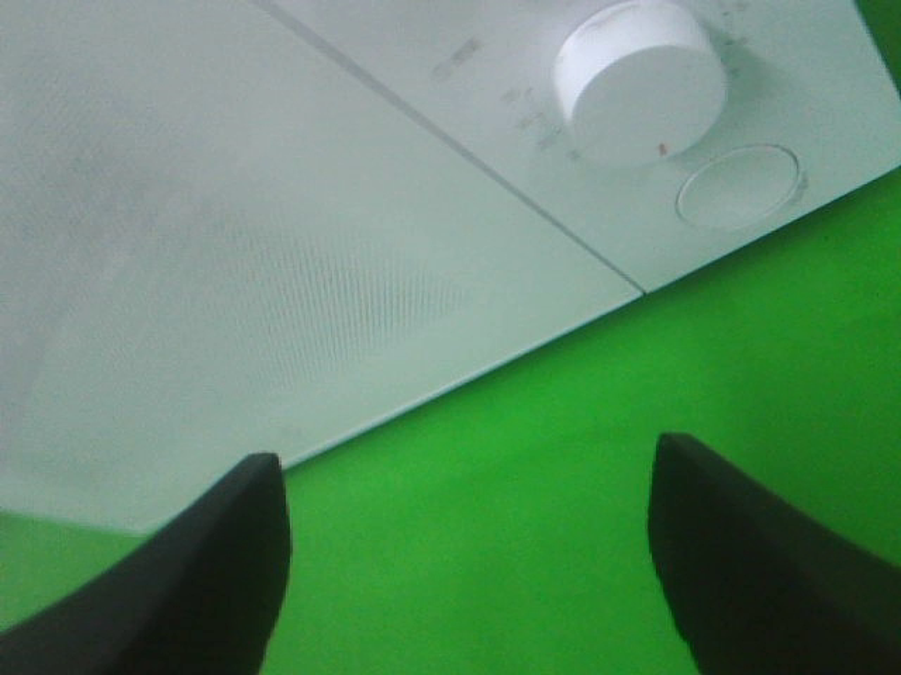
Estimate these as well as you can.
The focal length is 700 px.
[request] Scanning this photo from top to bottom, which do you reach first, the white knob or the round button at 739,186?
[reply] the white knob
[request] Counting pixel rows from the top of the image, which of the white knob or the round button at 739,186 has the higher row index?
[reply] the round button
